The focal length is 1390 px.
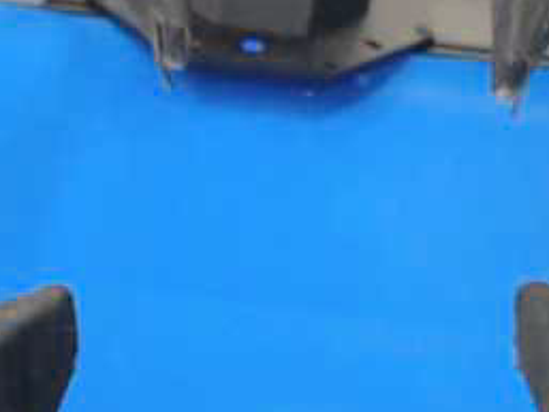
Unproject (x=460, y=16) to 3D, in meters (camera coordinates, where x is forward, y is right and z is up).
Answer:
(0.849, 0.114, 0.116)

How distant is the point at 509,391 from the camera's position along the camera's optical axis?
23.52 inches

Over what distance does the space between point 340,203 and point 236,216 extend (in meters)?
0.06

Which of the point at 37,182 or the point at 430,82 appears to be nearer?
the point at 37,182

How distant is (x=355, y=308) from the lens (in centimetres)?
62.7

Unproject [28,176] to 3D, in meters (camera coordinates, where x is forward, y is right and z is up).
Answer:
(0.668, -0.117, 0.014)

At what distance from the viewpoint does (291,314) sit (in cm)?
61.7

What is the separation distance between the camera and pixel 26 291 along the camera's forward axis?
60.2 cm

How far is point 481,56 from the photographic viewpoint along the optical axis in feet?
2.63

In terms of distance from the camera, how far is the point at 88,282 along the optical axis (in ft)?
2.01

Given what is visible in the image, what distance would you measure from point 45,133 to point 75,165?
29 millimetres

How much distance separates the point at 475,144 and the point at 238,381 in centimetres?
22.6

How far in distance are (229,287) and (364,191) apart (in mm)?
105

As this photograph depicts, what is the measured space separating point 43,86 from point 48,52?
0.03 meters

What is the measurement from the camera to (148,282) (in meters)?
0.62

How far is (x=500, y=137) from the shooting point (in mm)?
743

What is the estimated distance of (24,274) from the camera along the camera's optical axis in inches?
24.07

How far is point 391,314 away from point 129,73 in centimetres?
21.7

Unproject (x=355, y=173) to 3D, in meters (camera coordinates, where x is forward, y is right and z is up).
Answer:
(0.707, 0.041, 0.016)

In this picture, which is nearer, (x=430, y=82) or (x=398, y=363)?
(x=398, y=363)
